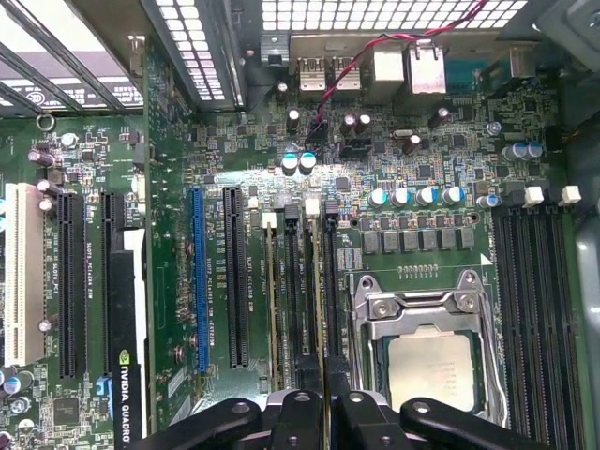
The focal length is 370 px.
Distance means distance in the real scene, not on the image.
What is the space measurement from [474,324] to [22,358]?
0.219 m

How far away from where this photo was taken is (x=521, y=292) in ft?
0.650

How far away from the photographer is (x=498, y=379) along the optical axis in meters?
0.192

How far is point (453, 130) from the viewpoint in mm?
205

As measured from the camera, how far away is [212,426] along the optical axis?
0.316 feet

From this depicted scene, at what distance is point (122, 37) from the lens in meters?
0.128

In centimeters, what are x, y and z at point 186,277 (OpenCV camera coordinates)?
(-4.9, 2.1, 16.1)

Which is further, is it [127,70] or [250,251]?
[250,251]

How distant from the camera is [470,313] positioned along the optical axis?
193 mm

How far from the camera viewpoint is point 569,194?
0.186 metres

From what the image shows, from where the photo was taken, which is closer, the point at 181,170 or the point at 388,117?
the point at 181,170

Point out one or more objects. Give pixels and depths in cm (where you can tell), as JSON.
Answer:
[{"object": "CPU socket", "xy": [427, 360], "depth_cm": 18.7}, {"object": "ram", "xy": [319, 310]}]

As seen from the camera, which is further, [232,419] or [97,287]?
[97,287]

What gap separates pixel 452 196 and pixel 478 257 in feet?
0.122

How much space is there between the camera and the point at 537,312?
0.197m

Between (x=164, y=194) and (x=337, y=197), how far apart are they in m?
0.093

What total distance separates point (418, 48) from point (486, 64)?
0.047 metres

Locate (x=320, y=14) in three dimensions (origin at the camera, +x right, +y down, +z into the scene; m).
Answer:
(0.009, -0.090, 0.154)
